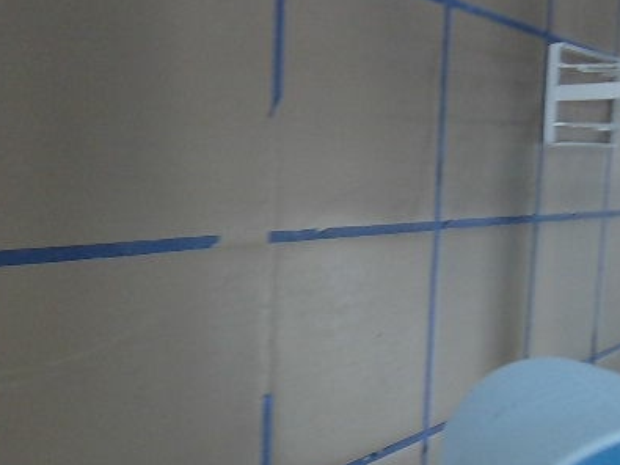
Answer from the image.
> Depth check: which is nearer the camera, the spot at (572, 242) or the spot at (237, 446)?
the spot at (237, 446)
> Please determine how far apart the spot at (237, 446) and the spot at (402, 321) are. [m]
0.220 m
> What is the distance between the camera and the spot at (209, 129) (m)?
0.556 m
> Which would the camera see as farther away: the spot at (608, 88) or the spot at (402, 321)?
the spot at (608, 88)
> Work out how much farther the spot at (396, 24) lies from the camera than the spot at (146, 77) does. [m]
0.172 m
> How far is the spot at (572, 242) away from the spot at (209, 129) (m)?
0.599 m
